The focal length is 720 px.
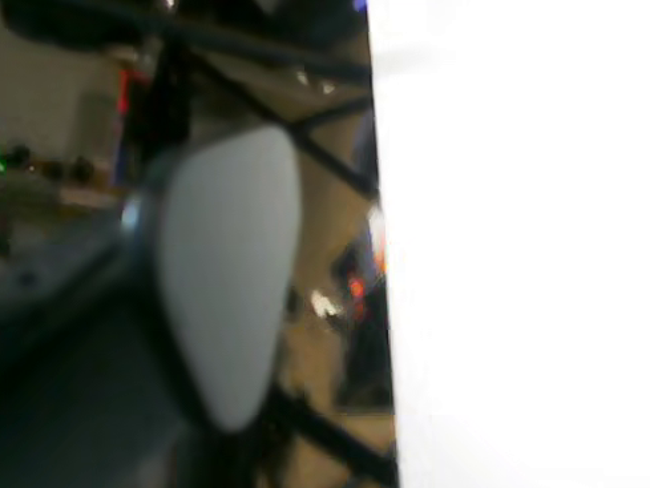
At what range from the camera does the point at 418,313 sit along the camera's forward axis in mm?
439

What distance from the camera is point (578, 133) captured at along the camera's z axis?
0.296 metres

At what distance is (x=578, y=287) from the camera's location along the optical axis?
28.3 cm

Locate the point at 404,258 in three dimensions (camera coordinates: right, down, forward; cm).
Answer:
(5.2, 1.0, 47.4)

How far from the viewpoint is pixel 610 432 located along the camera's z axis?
25.3 centimetres

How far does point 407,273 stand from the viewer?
0.466 m

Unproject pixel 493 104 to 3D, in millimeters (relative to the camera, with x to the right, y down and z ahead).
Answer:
(89, -75, 379)

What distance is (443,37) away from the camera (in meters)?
0.459

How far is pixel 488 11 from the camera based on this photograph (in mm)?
401

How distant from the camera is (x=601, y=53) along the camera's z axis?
0.288m

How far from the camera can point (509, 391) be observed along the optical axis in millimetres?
327

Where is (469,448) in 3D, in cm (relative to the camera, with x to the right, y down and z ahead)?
(7.2, 10.2, 35.7)
